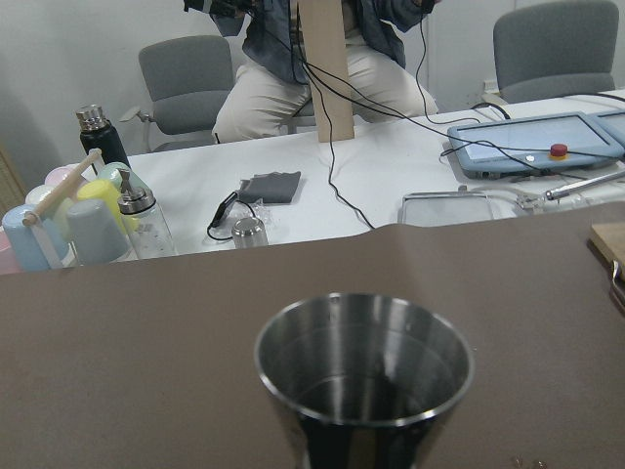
### The spot at (275, 38): less than 200 centimetres from camera?
Yes

### Can you tell how far the spot at (283, 156) is from the camera, in cm? Round it.
113 centimetres

### Depth to the spot at (211, 180), please. (in cm) Round it.
108 centimetres

### Tell me the distance from the viewpoint to the spot at (73, 184). (in cm) Round it.
75 centimetres

### How far does the spot at (230, 153) lie from the point of view of this shot, in cm? Round it.
120 centimetres

### please estimate depth for the spot at (360, 240)
(in cm) Round it.
59 centimetres

### How far is the spot at (380, 134) from me, looking through this camera, in cm? Round it.
116 centimetres

### what's the real distance the spot at (380, 134) to the spot at (211, 180)
(in cm) Round it.
44 centimetres

